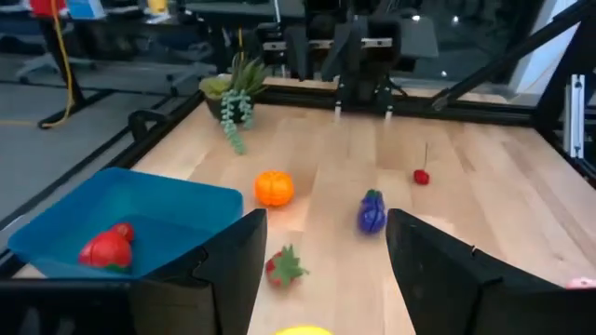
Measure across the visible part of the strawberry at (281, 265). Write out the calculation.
Actual size ≈ 3.2 cm
Edges: (274, 255), (292, 281)
Size in the image = sqrt((292 - 274)^2 + (281 - 255)^2) = 32 px
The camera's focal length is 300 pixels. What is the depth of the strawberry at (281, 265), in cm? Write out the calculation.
Distance = focal length * actual size / size in the image = 300 * 3.2 / 32 = 30.0 cm
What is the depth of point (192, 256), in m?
0.071
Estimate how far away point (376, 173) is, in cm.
47.0
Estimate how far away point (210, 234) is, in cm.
36.2
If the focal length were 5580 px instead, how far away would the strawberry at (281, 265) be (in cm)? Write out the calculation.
Distance = focal length * actual size / size in the image = 5580 * 3.2 / 32 = 558.0 cm
